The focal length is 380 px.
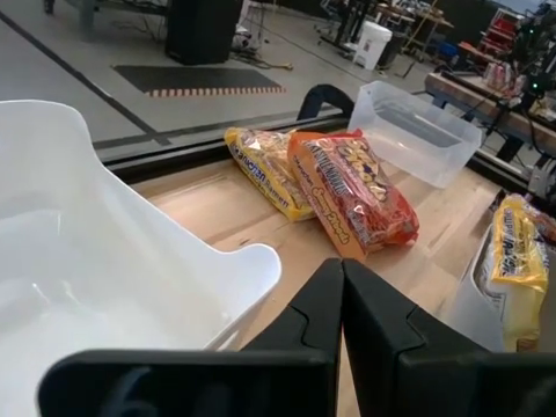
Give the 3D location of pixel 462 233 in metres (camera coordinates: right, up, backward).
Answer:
(0.236, -0.032, -0.460)

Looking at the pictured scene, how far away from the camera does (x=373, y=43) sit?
555.3cm

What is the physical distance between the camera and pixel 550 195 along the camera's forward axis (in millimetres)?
612

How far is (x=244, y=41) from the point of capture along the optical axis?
4605 mm

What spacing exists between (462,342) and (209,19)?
383.8 centimetres

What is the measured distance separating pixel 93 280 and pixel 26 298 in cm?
3.4

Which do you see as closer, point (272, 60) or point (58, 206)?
point (58, 206)

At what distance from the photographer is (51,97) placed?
2279 millimetres

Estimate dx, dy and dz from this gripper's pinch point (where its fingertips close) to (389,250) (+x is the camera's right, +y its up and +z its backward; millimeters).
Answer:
(95, -23, -268)

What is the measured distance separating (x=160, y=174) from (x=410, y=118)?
49.2 cm

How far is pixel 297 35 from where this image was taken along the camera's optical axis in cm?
586.1

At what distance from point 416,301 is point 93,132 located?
2.170 metres

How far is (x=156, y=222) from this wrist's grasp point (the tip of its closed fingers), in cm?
15.6

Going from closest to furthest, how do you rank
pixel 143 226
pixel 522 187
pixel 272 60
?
pixel 143 226 < pixel 522 187 < pixel 272 60

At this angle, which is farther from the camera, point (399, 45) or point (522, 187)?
point (399, 45)

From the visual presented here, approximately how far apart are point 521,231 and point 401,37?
19.934ft

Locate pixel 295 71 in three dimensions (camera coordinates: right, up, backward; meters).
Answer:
(0.226, 1.661, -4.554)

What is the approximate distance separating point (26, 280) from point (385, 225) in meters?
0.275

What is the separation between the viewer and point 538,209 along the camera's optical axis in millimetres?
614

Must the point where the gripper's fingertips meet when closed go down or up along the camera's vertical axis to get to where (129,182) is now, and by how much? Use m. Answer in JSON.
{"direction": "up", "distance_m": 0.042}

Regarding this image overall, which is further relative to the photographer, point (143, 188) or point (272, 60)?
point (272, 60)

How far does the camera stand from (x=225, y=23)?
3609mm

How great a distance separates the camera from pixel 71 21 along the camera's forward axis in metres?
3.451

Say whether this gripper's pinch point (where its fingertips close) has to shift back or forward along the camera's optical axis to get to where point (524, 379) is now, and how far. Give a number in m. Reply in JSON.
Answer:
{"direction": "back", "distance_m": 0.074}

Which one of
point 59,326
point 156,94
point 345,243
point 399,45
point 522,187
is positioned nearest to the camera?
point 59,326

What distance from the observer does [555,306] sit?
316mm

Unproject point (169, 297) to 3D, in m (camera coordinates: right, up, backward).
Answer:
(-0.068, -0.056, -0.242)
